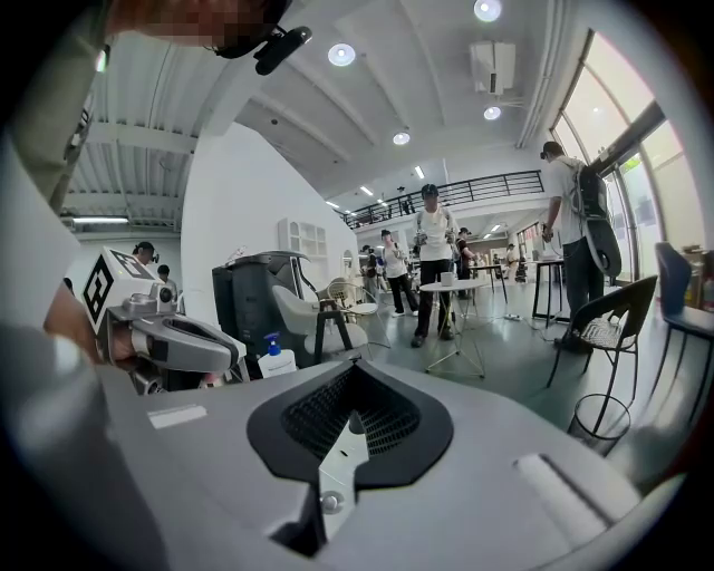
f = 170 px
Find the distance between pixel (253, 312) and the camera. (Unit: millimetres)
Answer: approximately 1140 millimetres
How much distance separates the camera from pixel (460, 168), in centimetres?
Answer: approximately 446 centimetres
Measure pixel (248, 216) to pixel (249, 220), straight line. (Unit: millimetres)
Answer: approximately 57 millimetres
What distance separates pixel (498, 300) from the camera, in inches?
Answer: approximately 104 inches
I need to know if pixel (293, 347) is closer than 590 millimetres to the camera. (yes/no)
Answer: no
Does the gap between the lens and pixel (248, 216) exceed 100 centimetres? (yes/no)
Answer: yes
